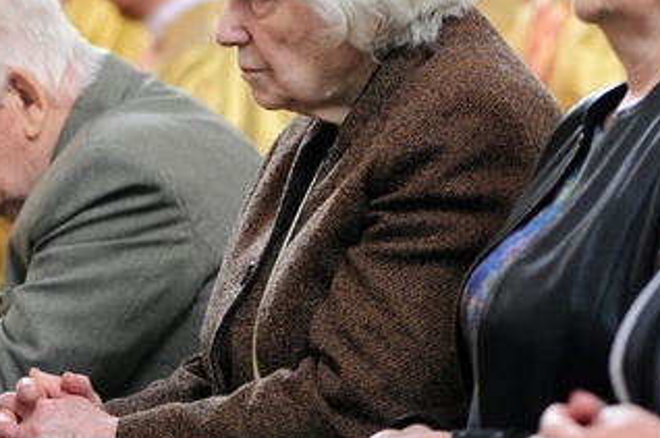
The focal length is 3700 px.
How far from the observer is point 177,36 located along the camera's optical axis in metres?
12.6

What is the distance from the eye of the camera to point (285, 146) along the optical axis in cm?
578

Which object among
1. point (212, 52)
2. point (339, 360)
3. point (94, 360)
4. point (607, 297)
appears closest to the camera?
point (607, 297)

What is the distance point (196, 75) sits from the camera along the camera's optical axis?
39.9ft

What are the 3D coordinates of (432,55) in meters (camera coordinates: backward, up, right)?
(-5.32, 0.24, 0.15)

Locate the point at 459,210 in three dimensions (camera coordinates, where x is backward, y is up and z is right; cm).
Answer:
(-510, 1, 18)

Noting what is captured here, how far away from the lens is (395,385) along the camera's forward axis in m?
5.01

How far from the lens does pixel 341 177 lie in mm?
5242

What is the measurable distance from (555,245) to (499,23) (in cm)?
1024

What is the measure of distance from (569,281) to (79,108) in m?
2.42

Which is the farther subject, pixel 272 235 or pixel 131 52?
pixel 131 52

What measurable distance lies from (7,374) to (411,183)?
112 cm

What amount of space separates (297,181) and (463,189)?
55cm

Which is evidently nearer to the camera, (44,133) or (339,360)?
(339,360)

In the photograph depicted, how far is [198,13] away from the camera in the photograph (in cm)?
1260

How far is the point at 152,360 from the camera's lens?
622cm

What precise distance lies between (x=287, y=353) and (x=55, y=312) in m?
0.83

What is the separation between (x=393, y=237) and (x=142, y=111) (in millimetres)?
1375

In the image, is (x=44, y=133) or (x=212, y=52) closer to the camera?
(x=44, y=133)

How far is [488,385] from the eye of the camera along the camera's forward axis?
169 inches

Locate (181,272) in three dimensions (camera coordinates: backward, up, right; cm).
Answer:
(-612, -9, -24)

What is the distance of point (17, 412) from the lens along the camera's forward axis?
213 inches

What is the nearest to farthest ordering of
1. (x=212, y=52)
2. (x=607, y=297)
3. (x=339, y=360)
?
(x=607, y=297), (x=339, y=360), (x=212, y=52)
